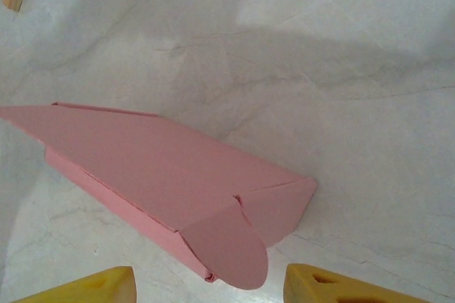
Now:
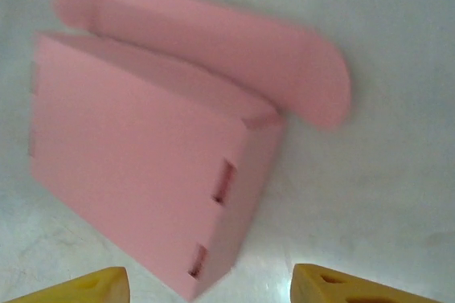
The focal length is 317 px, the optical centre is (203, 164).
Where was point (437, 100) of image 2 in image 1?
[451, 210]
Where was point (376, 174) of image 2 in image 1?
[390, 248]
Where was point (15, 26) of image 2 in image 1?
[120, 31]
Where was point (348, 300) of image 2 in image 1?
on the gripper
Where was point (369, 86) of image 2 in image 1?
[404, 183]
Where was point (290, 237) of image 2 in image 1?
hidden
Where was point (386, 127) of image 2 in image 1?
[408, 216]
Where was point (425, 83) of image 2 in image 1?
[445, 196]
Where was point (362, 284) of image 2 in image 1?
on the gripper
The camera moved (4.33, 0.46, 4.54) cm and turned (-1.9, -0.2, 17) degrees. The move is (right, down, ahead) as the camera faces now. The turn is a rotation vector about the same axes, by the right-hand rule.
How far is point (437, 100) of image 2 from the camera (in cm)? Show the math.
Match in image 1: (451, 210)
Lens distortion: small
Corrected for the turn = (451, 210) rotated by (1.9, 0.2, -17) degrees = (454, 125)
Shift in y = 125 - 100 = 25 px
Pixels from centre = 125 - 164 = -39 px
Depth = (focal length × move down - pixels from centre × move ahead) / shift = (317 × 0.46 - (-39) × 4.54) / 25 = (145.82 - (-177.06)) / 25 = 322.88 / 25 = 12.9 cm
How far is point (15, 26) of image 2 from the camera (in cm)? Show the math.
Match in image 1: (120, 31)
Lens distortion: small
Corrected for the turn = (120, 31) rotated by (1.9, 0.2, -17) degrees = (83, 49)
Shift in x = 83 - 15 = 68 px
Pixels from centre = 83 - 203 = -120 px
Depth = (focal length × move right - pixels from centre × move ahead) / shift = (317 × 4.33 - (-120) × 4.54) / 68 = (1372.61 - (-544.8)) / 68 = 1917.41 / 68 = 28.2 cm
